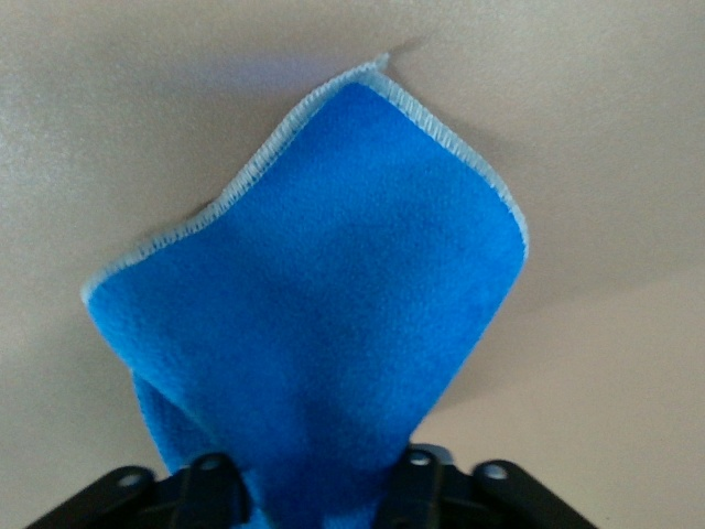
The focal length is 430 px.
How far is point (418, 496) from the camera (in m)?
0.094
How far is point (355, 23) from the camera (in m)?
0.123
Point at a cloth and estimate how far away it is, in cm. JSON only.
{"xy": [321, 320], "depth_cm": 12.7}
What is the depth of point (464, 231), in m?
0.131
